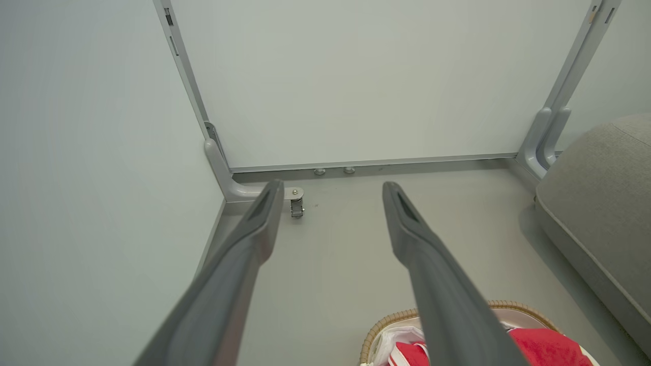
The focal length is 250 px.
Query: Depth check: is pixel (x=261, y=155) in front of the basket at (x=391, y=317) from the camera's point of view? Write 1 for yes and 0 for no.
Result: 0
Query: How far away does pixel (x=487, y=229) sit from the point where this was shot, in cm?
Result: About 65.1 cm
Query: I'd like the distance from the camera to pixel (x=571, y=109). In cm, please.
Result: About 69.8 cm
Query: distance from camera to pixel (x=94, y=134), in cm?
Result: About 27.5 cm
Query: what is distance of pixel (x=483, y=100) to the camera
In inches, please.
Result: About 26.2 in
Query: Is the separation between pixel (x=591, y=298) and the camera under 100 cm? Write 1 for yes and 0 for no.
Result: 1
